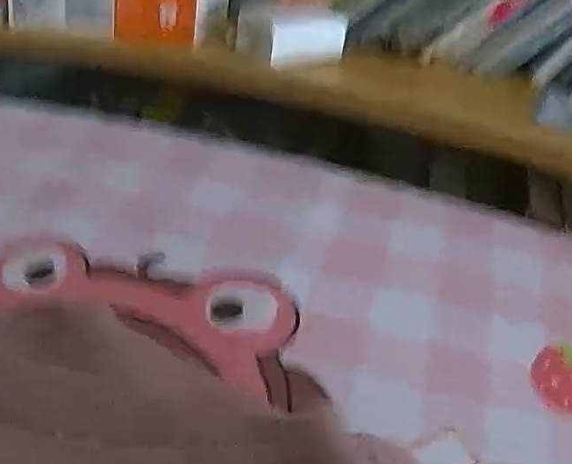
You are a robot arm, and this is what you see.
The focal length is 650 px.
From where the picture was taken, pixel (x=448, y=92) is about 372mm away.
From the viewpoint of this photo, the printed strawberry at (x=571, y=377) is 246mm away.
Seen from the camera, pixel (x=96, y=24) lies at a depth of 392mm.
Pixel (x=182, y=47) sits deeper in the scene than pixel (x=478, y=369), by 139mm.
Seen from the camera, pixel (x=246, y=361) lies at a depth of 239mm.
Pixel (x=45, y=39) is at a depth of 400mm.
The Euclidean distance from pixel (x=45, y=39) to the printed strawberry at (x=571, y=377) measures 367mm.
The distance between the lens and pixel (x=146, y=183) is 330mm.
